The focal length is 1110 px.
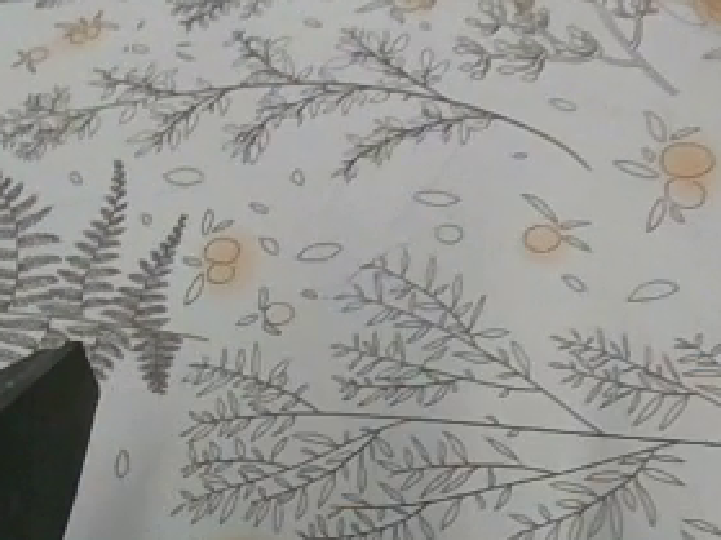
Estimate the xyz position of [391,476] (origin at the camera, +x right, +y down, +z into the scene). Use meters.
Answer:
(0.007, 0.044, 0.239)

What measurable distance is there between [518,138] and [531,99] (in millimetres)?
13

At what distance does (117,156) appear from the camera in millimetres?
300

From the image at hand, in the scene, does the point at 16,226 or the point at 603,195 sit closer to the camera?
the point at 603,195

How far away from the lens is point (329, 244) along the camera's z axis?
0.897 feet

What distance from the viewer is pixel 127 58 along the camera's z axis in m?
0.318

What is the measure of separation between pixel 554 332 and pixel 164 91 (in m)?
0.130

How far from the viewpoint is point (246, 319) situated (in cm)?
26.6

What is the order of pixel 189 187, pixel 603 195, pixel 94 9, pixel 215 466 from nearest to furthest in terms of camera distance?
pixel 215 466, pixel 603 195, pixel 189 187, pixel 94 9

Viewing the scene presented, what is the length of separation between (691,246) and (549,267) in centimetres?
3.4

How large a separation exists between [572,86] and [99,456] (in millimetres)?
149

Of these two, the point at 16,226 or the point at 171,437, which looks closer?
the point at 171,437

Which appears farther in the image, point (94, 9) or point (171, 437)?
point (94, 9)

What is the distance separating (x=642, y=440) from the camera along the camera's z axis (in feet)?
0.770

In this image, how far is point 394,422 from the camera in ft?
0.808

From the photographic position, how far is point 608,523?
22.7 cm

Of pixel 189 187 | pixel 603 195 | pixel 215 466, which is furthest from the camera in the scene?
pixel 189 187

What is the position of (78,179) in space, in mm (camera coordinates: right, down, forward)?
(-74, -24, 297)

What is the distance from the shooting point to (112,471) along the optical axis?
9.86 inches

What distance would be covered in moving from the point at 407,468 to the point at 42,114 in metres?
0.148

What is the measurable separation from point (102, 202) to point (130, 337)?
0.042 m

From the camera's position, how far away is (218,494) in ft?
0.798

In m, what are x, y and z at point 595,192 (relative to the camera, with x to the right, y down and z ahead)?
(0.058, -0.019, 0.269)
